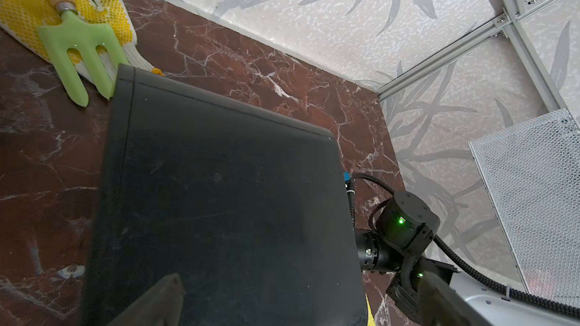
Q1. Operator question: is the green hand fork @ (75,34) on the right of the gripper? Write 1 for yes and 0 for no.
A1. 0

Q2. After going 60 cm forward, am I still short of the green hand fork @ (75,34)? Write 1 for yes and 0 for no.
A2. 0

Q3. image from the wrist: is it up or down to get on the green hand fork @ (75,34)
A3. Needs to go up.

